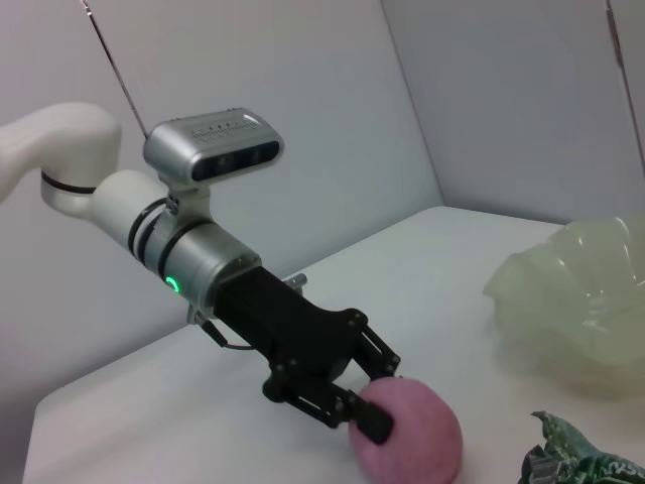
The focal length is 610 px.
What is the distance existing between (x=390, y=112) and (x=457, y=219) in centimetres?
18.5

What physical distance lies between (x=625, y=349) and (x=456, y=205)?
1.643 ft

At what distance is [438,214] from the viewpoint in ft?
2.91

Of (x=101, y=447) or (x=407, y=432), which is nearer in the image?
(x=407, y=432)

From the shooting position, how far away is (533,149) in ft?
2.25

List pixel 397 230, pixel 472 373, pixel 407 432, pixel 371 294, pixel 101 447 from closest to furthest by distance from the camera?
1. pixel 407 432
2. pixel 472 373
3. pixel 101 447
4. pixel 371 294
5. pixel 397 230

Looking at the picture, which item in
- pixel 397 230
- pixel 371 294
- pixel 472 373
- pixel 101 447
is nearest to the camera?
pixel 472 373

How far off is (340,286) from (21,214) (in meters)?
0.39

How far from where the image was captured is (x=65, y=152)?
456 millimetres

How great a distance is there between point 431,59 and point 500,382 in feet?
1.58

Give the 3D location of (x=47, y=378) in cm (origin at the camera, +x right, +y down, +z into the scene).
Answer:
(-34.8, 16.7, 76.3)

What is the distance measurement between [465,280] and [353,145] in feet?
1.02

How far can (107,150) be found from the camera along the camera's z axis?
0.47 metres

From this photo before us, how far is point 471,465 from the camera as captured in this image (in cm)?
38.6

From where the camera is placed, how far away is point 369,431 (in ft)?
1.22

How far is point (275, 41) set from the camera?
80.1cm

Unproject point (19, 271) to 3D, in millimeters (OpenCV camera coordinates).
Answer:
(-367, 34, 732)

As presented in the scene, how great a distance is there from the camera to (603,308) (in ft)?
1.62

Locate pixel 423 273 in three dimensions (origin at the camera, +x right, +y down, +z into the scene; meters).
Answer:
(0.108, 0.035, 0.697)

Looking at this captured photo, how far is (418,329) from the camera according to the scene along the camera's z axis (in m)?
0.58

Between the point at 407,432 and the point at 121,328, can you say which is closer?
the point at 407,432

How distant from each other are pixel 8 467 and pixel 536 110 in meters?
0.75
